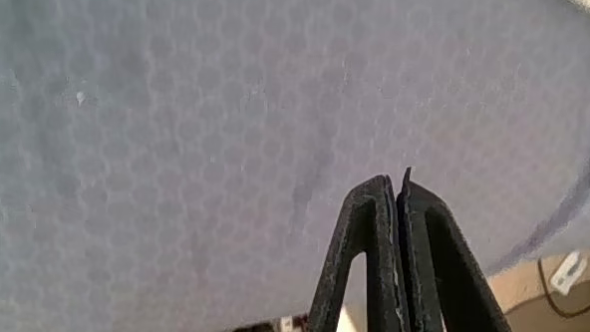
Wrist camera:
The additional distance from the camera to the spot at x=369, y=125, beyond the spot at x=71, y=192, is 3.7 cm.
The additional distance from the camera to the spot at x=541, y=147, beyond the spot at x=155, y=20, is 9.1 cm.
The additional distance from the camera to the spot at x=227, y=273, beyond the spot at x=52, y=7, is 6.5 cm.
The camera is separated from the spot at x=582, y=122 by 25.6 cm.
